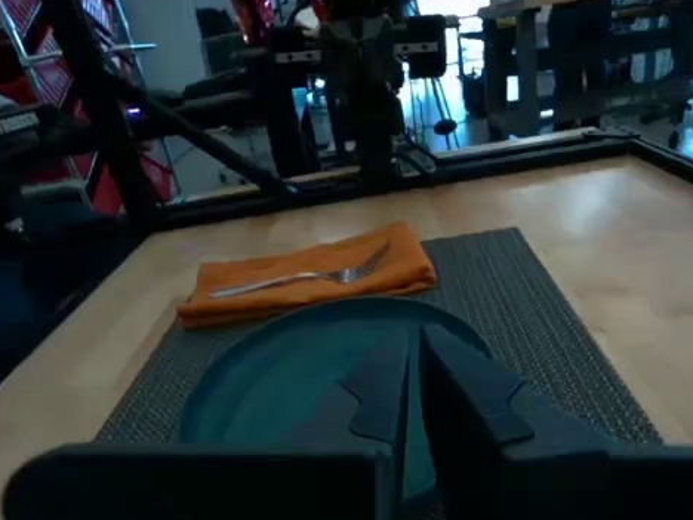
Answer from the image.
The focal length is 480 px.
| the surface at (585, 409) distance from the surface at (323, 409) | 11 inches |
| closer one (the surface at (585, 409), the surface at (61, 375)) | the surface at (585, 409) |
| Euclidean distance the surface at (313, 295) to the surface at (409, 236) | 5 inches |
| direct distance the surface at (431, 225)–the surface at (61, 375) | 16 inches |
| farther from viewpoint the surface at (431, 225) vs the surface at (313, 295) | the surface at (431, 225) |
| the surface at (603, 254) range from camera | 18 inches |
